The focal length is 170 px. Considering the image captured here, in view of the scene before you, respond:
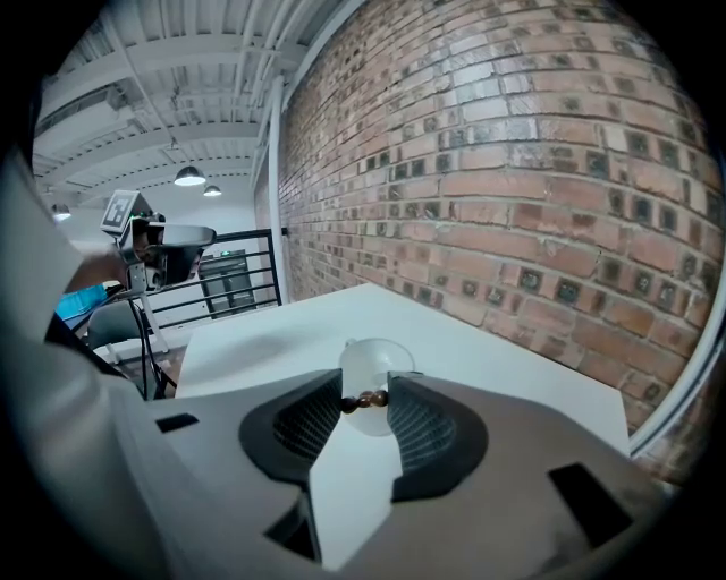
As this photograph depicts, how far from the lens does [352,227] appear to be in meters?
0.72

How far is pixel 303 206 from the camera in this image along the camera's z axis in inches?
46.13

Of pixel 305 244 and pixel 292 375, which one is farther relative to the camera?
pixel 305 244

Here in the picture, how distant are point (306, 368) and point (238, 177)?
5.30m

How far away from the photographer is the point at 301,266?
148.5 cm

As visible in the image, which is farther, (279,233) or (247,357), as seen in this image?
(279,233)

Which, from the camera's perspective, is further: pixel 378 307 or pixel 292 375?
pixel 378 307

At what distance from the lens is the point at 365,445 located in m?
0.16

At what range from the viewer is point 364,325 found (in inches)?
15.83

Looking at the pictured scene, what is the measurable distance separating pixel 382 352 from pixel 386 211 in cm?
48.9

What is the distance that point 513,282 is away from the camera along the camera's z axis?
29.5cm

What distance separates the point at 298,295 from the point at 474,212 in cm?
174.5

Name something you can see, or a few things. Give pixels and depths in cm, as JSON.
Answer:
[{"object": "cup", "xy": [374, 366], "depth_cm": 17.9}]

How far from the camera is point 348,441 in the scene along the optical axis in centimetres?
16.1

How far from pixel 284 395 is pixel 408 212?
20.45 inches

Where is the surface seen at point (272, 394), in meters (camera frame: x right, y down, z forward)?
(-0.043, 0.050, 0.067)

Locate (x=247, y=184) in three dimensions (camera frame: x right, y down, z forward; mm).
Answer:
(-3010, -2675, 3523)

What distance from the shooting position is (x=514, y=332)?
304 mm
